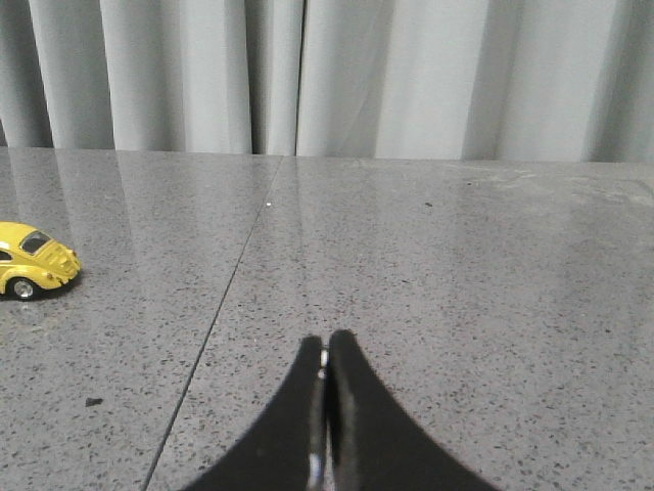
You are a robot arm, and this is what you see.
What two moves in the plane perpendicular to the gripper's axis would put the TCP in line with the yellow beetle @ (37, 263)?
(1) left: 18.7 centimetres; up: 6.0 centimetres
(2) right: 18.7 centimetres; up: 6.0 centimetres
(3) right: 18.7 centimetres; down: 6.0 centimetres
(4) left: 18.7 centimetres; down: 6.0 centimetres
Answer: 4
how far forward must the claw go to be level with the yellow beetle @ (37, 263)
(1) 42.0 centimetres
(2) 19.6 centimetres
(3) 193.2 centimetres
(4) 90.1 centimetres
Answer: 2
